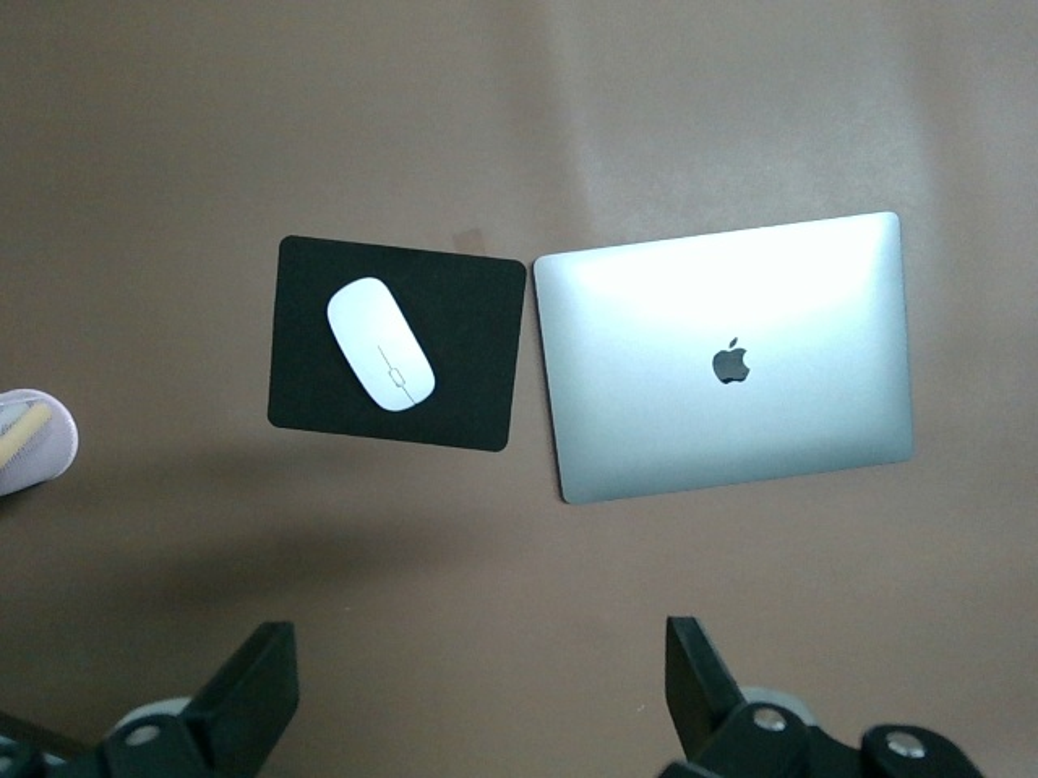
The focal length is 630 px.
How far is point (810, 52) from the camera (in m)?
0.500
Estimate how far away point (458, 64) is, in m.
0.502
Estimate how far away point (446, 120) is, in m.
0.507
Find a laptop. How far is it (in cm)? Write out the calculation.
Location: (730, 357)
Edges: (548, 381), (905, 336)
Span in the image = sqrt((905 - 548)**2 + (381 - 336)**2) = 360 px
Physical span ~ 30.1 cm
Depth = focal length * physical span / span in the image = 630 * 30.1 / 360 = 52.7 cm
